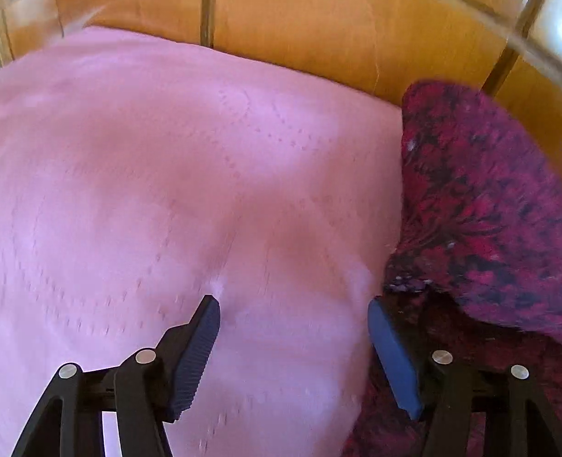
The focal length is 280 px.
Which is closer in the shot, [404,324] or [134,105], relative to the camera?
[404,324]

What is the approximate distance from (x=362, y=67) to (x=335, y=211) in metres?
0.257

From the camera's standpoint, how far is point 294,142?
0.199 m

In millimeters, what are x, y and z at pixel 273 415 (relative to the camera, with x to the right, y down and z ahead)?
(-4, 81, 104)

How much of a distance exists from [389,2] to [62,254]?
1.272 ft

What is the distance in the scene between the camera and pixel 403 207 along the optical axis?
0.530ft

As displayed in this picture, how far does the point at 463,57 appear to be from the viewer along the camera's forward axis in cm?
24.7

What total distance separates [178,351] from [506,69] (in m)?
0.419

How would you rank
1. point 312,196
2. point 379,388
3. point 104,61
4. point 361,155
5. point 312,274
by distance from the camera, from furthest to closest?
point 104,61 → point 361,155 → point 312,196 → point 312,274 → point 379,388

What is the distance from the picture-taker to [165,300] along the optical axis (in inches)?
4.92

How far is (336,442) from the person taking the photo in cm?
9.9

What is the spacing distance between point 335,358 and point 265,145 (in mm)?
142

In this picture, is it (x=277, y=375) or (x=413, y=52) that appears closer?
(x=277, y=375)

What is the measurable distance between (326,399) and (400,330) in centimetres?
5.3

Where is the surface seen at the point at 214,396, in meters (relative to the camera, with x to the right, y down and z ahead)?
(-0.030, 0.072, 0.105)

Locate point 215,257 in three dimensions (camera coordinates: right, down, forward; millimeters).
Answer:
(-33, 14, 142)

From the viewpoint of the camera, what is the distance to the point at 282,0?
273mm

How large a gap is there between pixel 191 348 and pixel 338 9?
366 mm

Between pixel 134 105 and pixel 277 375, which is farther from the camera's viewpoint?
pixel 134 105

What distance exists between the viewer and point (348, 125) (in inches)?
8.83

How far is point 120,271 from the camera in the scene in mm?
129

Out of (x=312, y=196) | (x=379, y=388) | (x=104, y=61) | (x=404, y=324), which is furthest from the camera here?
(x=104, y=61)

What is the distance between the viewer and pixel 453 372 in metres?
0.060
